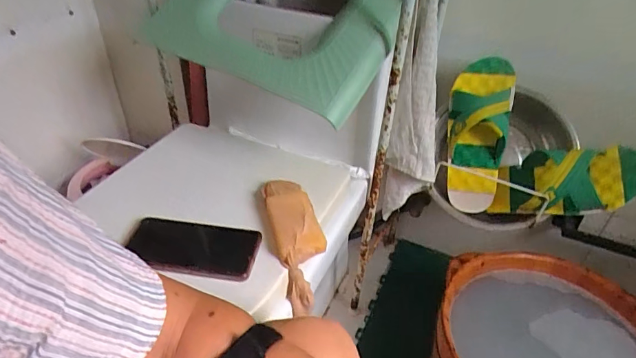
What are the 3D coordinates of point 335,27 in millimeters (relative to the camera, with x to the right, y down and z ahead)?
(24, -204, 586)

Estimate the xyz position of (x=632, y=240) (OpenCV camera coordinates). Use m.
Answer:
(0.618, 0.121, 0.851)

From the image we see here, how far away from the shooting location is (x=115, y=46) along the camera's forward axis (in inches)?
34.38

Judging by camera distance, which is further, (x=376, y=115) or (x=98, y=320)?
(x=376, y=115)

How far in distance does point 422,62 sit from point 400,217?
0.504 m

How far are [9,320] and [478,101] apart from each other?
2.340 ft

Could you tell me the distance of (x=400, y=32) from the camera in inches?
22.80

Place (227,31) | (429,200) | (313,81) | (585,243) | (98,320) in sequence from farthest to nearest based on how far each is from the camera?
(429,200), (585,243), (227,31), (313,81), (98,320)

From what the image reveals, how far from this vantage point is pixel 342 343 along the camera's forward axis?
0.393 metres

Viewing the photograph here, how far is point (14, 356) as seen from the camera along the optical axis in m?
0.219

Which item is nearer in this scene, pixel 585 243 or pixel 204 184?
pixel 204 184

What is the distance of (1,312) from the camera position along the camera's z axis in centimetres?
20.3

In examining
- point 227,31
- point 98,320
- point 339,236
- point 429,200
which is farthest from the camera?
point 429,200

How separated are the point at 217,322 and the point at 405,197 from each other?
0.541m

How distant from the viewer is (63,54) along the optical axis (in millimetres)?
798

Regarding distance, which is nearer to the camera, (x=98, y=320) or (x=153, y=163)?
(x=98, y=320)

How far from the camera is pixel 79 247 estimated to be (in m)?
0.241

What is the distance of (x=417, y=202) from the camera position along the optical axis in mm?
1032

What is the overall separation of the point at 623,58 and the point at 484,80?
250 millimetres

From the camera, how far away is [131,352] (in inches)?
10.41

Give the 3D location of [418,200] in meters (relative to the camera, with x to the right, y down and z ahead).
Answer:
(0.239, 0.051, 1.027)

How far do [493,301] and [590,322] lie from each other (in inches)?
5.82

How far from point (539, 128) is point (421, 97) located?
24.8cm
